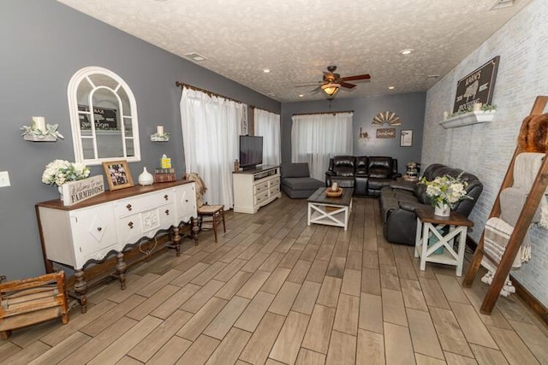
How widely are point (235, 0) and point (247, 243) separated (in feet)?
9.28

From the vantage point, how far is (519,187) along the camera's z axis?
2.05 meters

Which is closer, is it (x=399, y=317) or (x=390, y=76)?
(x=399, y=317)

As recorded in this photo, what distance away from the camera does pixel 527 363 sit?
1505 mm

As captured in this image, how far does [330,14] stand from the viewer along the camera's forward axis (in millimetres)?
2422

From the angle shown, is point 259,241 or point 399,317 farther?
point 259,241

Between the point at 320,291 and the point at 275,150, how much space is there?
529cm

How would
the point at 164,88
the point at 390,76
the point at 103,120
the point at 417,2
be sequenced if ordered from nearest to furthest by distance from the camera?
the point at 417,2 → the point at 103,120 → the point at 164,88 → the point at 390,76

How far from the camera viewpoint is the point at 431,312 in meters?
1.99

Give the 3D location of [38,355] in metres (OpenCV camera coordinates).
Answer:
(-1.60, 1.17, 1.61)

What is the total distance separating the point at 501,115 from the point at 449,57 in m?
1.52

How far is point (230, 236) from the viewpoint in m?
3.66

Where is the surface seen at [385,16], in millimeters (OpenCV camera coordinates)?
(1160, -1725, 2459)

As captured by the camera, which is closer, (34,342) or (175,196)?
(34,342)

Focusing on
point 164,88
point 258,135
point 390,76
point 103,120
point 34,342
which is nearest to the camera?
point 34,342

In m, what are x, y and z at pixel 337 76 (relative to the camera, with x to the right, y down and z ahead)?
(0.98, -1.63, 3.64)

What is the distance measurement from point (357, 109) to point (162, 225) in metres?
6.07

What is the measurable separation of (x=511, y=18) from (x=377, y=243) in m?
2.97

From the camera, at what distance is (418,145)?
6457 mm

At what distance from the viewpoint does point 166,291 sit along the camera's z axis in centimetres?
230

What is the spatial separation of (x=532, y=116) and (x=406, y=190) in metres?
2.92

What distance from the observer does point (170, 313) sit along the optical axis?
2.01 m

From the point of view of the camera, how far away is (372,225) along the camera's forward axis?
4094 mm
